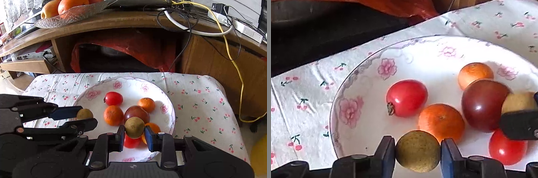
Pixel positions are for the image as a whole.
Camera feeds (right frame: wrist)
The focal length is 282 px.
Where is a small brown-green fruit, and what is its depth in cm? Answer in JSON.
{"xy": [418, 151], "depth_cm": 14.0}
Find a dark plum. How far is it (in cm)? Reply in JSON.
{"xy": [483, 105], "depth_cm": 19.8}
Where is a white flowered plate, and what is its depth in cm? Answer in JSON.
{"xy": [356, 103], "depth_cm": 22.0}
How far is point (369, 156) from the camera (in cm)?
11.3
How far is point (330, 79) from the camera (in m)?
0.259
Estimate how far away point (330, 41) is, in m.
0.357
